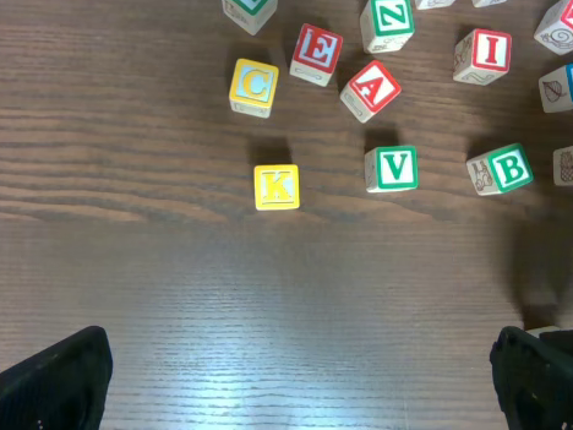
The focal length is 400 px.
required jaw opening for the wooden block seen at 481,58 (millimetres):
41
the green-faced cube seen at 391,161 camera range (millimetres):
283
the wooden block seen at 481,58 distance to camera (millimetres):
292
